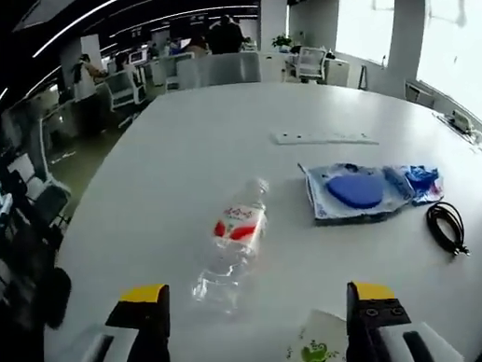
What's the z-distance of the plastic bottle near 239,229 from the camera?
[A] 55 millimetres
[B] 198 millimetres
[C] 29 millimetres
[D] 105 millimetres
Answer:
B
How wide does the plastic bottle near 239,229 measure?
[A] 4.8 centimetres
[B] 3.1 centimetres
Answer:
A
